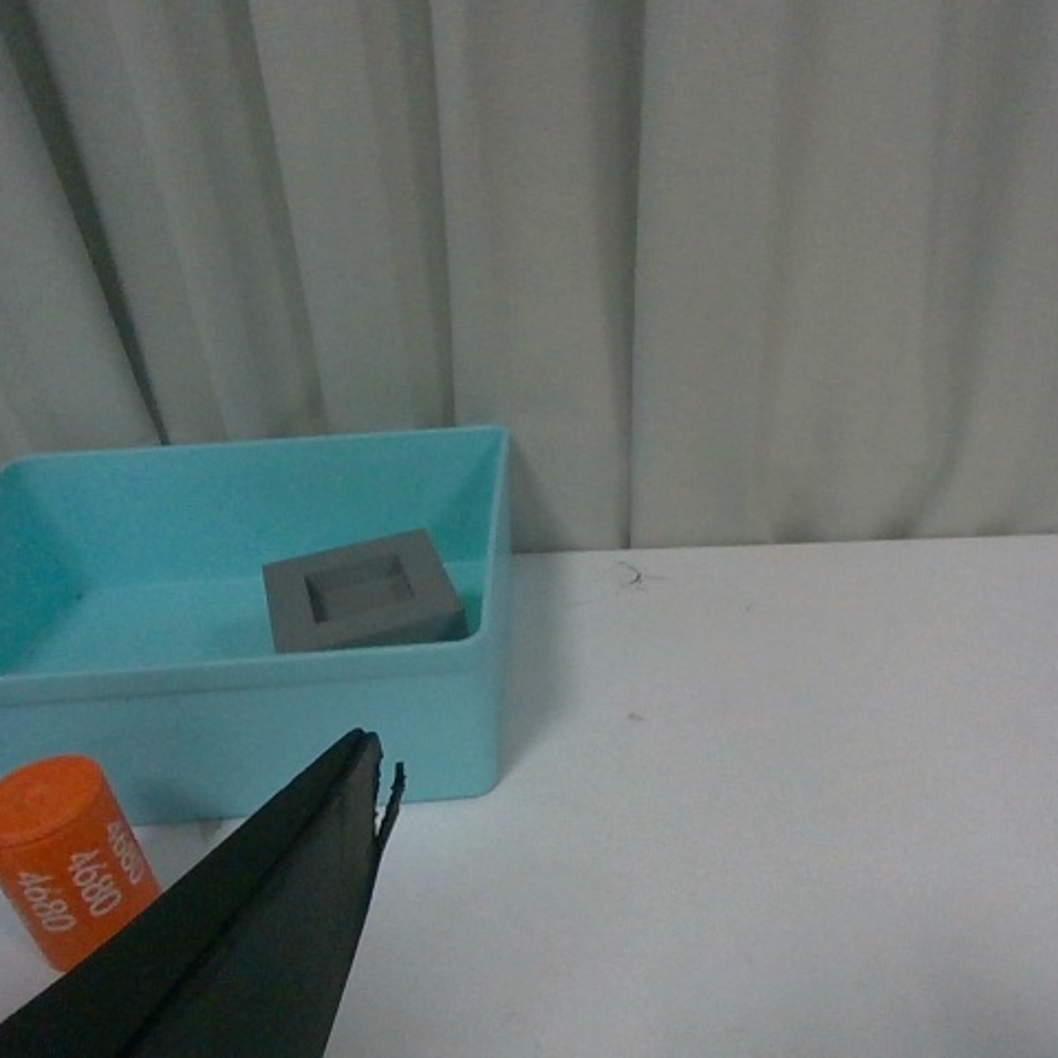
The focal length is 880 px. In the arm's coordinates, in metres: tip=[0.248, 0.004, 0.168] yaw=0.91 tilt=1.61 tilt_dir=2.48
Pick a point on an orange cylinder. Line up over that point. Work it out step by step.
Orange cylinder: pixel (47, 827)
Spot straight below the gripper: below the image
Gap right in the image ≈ -0.228 m
Gap up in the image ≈ 0.157 m
Image right, in the arm's axes = (cos(yaw), sin(yaw)) = (cos(0.91), sin(0.91)) = (0.614, 0.790)
Image up, in the arm's axes = (-sin(yaw), cos(yaw)) = (-0.790, 0.614)
Move = gap right * image right + gap up * image up = -0.228 * (0.614, 0.790) + 0.157 * (-0.790, 0.614) = (-0.264, -0.084) m
New position = tip + move = (0.248, 0.004) + (-0.264, -0.084) = (-0.016, -0.080) m
Distance to move = sqrt((-0.264)^2 + (-0.084)^2) = 0.277 m
Lined up already (within 0.02 m)? 0.277 >= 0.02, so no
